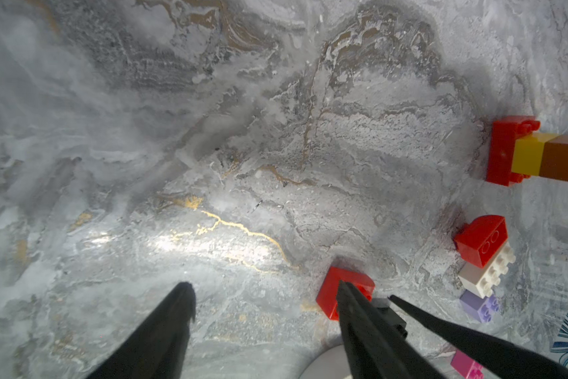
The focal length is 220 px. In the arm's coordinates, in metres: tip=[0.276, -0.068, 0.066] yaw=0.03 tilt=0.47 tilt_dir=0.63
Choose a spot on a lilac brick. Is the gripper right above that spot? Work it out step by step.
Lilac brick: pixel (479, 307)
Going straight down, the gripper lands at: (232, 232)
Offset right in the picture ≈ 0.291 m
Offset up in the picture ≈ -0.140 m
Picture right, in the arm's axes = (cos(yaw), sin(yaw)) = (cos(0.03), sin(0.03)) = (1.000, 0.030)
Picture up, in the arm's axes = (-sin(yaw), cos(yaw)) = (-0.030, 1.000)
Move = offset right · picture right + offset up · picture up = 0.291 · (1.000, 0.030) + (-0.140) · (-0.030, 1.000) = (0.295, -0.131) m
Goal = tip + move = (0.276, -0.068) + (0.295, -0.131) = (0.571, -0.199) m
Length of the move = √(0.295² + (-0.131)²) = 0.323 m
Lined up (within 0.02 m)? 0.323 ≥ 0.02, so no
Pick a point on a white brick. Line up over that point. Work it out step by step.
White brick: pixel (477, 278)
Going straight down, the gripper lands at: (232, 232)
Offset right in the picture ≈ 0.275 m
Offset up in the picture ≈ -0.098 m
Picture right, in the arm's axes = (cos(yaw), sin(yaw)) = (cos(0.03), sin(0.03)) = (1.000, 0.030)
Picture up, in the arm's axes = (-sin(yaw), cos(yaw)) = (-0.030, 1.000)
Move = offset right · picture right + offset up · picture up = 0.275 · (1.000, 0.030) + (-0.098) · (-0.030, 1.000) = (0.278, -0.090) m
Goal = tip + move = (0.276, -0.068) + (0.278, -0.090) = (0.554, -0.158) m
Length of the move = √(0.278² + (-0.090)²) = 0.292 m
Lined up to begin with (within 0.02 m)? 0.292 ≥ 0.02, so no
